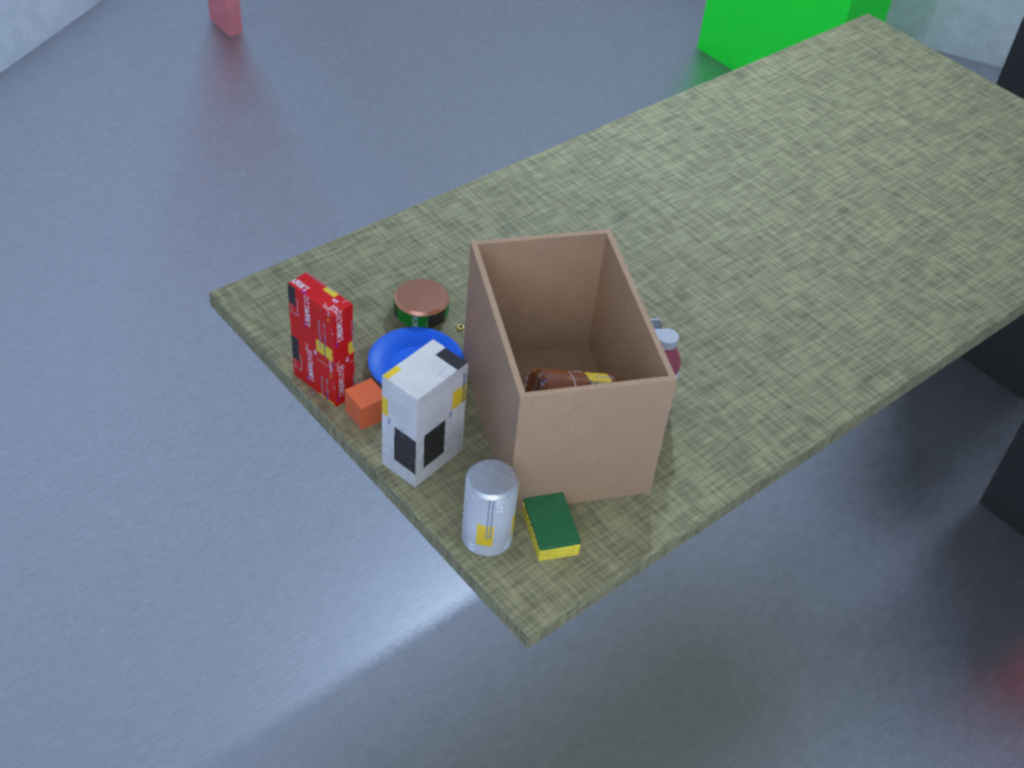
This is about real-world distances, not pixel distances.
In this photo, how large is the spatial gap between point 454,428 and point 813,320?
652mm

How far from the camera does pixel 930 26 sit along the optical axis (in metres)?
4.42

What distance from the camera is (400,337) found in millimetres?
1843

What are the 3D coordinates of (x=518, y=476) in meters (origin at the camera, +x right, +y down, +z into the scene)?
(0.008, 0.120, 1.592)

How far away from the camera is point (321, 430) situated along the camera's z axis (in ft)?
9.73

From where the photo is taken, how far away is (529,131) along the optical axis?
3916 millimetres

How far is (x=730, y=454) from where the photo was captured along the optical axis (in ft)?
5.72

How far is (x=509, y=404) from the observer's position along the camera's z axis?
155.1 cm

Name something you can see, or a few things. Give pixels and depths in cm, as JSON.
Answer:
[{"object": "can", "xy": [421, 303], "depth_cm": 186.5}, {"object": "sponge", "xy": [551, 526], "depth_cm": 159.3}]

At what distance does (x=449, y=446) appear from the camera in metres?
1.68

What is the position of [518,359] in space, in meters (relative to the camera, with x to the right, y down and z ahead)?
(0.010, -0.037, 1.841)

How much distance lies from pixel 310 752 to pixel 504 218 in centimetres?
110.3

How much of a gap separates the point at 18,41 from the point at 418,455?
3.01 m

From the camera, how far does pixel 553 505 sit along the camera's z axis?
63.68 inches

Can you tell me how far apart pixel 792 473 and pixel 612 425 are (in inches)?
60.27

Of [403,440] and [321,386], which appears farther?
[321,386]

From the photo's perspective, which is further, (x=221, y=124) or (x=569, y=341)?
(x=221, y=124)

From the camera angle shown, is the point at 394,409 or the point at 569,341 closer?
the point at 394,409
